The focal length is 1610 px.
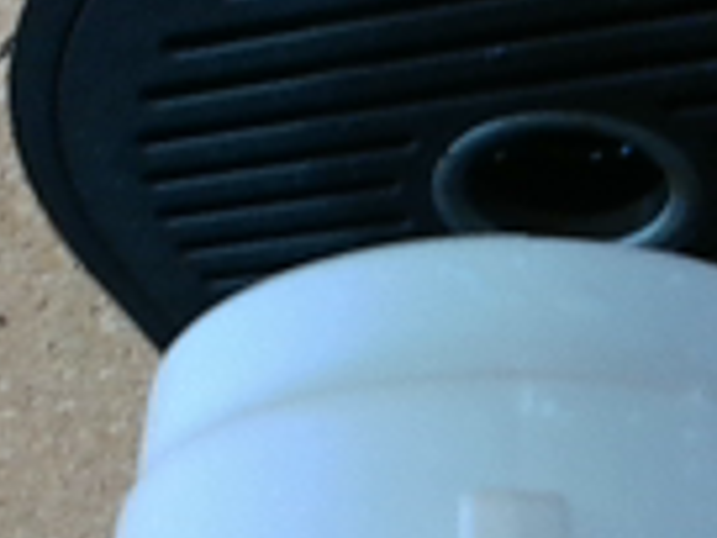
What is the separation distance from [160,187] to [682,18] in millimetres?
61

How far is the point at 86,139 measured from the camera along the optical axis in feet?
0.560

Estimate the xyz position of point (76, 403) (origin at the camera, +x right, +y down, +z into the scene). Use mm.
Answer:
(-50, 24, 288)

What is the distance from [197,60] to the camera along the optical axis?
0.159 metres

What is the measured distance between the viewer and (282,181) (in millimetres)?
174

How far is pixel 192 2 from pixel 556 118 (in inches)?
1.49

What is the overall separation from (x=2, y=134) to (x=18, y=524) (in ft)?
0.441

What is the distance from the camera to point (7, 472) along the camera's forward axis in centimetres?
31.5

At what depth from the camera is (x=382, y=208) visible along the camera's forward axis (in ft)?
0.578

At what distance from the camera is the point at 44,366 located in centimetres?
27.8

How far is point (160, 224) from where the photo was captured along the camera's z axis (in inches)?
7.20

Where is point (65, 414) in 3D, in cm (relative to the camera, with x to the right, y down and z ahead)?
(-5.3, 2.6, 29.1)

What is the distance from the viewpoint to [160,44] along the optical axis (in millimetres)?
157

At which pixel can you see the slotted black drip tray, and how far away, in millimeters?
[598,81], 155 millimeters
